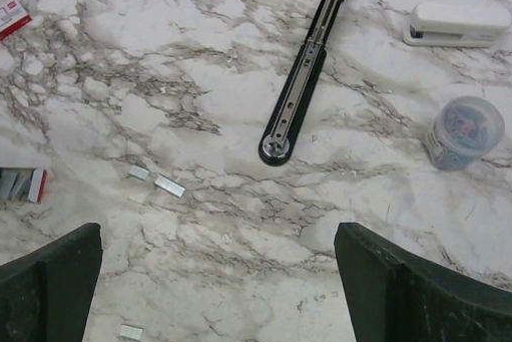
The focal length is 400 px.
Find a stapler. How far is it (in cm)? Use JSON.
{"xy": [438, 24], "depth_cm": 43.2}
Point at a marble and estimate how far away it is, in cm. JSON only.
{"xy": [150, 61], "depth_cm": 48.0}
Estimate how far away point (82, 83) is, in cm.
47.9
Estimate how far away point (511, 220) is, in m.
0.394
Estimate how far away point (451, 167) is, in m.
0.406
